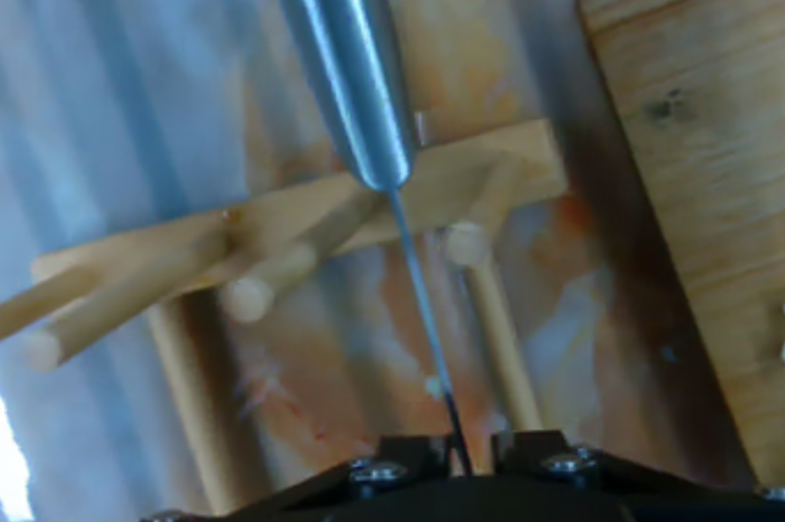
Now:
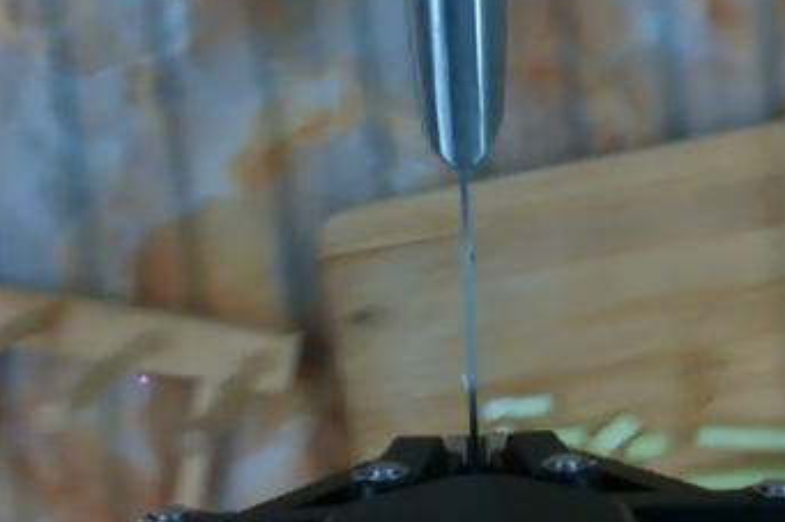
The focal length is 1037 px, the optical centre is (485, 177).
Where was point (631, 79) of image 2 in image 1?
out of view
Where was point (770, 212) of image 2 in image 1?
out of view
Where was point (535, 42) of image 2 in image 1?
out of view
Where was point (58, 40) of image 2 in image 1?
out of view
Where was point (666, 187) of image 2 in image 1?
out of view
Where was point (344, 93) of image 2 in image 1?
out of view
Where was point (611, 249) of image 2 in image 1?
out of view
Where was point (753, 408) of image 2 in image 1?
out of view
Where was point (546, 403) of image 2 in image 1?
out of view
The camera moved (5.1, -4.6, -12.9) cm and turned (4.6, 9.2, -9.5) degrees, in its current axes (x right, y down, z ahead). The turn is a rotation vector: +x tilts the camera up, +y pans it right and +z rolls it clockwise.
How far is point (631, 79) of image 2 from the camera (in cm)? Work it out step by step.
In image 1: out of view, so can't triangulate
Depth by eye: about 42.0 cm
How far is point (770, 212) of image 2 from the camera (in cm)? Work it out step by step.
In image 1: out of view, so can't triangulate
Depth by eye: about 40.7 cm
